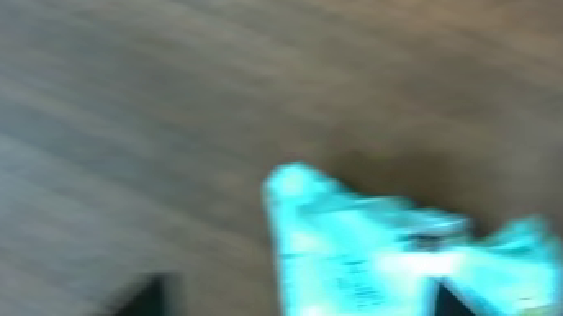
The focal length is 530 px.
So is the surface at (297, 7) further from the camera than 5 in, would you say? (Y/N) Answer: Y
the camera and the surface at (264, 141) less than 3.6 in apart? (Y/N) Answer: N
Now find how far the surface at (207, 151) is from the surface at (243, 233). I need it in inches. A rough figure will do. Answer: Straight-line distance, the surface at (243, 233) to the surface at (207, 151): 1 in.
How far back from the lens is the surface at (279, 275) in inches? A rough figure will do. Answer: The camera is separated from the surface at (279, 275) by 7 in.
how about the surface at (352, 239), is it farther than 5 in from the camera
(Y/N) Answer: Y
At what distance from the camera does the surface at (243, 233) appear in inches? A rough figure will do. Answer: In camera coordinates, the surface at (243, 233) has a depth of 7 in.
